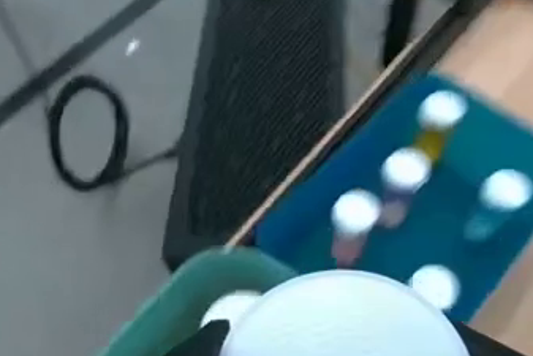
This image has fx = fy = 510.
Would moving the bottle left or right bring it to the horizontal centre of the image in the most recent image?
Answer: left
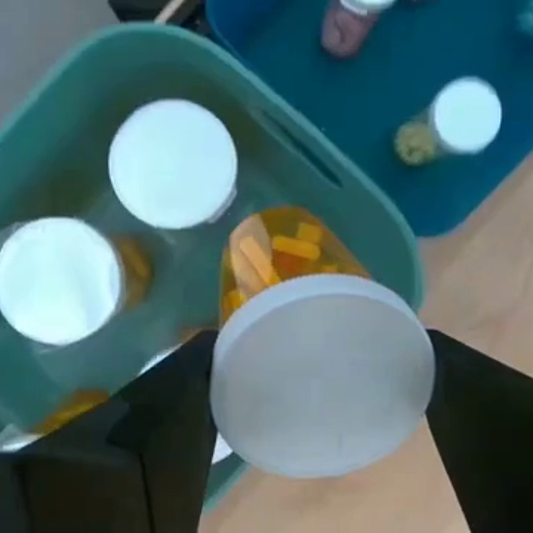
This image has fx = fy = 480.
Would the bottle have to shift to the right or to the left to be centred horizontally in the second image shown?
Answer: left
